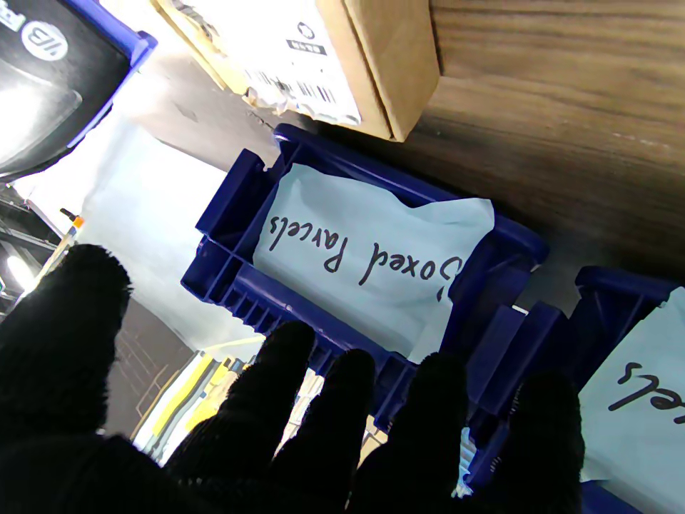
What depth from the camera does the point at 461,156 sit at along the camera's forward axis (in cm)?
21.3

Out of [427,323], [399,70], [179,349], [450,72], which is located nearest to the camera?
[399,70]

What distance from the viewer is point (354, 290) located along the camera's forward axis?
0.254 m

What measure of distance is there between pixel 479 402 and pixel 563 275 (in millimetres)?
130

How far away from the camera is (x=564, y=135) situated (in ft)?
0.518

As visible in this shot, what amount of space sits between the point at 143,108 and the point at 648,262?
2.200 feet

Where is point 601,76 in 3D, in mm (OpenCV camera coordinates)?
(78, -54, 125)

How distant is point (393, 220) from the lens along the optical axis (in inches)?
9.98

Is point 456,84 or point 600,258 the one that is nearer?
point 456,84

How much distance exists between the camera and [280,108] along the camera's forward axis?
7.28 inches

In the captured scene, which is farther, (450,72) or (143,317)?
(143,317)

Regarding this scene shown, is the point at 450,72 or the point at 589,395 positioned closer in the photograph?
the point at 450,72

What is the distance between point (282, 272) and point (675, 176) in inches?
7.82

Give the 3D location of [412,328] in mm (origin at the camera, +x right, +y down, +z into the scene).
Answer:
(41, 42, 237)

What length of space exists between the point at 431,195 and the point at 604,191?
8.5 cm

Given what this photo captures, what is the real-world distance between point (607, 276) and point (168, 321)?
0.690m

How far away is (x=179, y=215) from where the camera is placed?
2.512 ft

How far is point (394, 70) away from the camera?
129 millimetres

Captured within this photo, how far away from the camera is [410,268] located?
0.247 meters

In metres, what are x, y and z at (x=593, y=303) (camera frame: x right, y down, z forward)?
(0.134, 0.025, 0.222)

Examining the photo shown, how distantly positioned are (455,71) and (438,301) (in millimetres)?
128

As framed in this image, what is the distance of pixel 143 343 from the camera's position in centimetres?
71.1

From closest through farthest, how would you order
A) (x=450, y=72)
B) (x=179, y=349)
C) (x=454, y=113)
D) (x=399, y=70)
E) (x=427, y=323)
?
(x=399, y=70), (x=450, y=72), (x=454, y=113), (x=427, y=323), (x=179, y=349)
